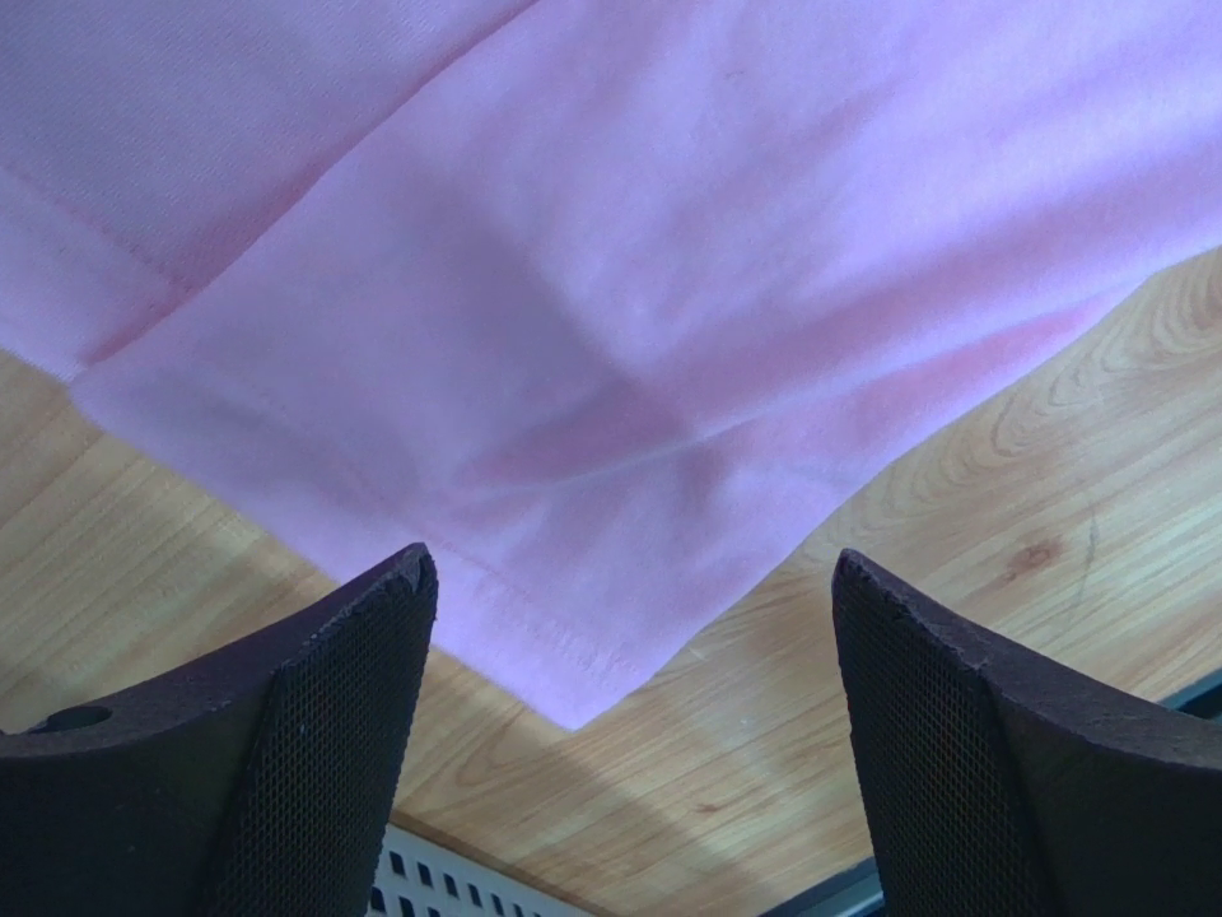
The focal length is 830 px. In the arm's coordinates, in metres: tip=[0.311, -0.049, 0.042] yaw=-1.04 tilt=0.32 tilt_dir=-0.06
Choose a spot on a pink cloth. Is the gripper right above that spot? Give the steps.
Pink cloth: pixel (530, 282)
Going straight down, the gripper lands at: (602, 462)
Gap right in the image: about -0.013 m
Gap up in the image: about 0.043 m
Image right, in the arm's axes = (cos(yaw), sin(yaw)) = (cos(-1.04), sin(-1.04)) = (0.506, -0.862)
Image up, in the arm's axes = (-sin(yaw), cos(yaw)) = (0.862, 0.506)
Move = gap right * image right + gap up * image up = -0.013 * (0.506, -0.862) + 0.043 * (0.862, 0.506) = (0.030, 0.033) m
New position = tip + move = (0.311, -0.049) + (0.030, 0.033) = (0.341, -0.016) m
Distance to move = sqrt(0.030^2 + 0.033^2) = 0.045 m
Lined up (within 0.02 m)? 0.045 >= 0.02, so no
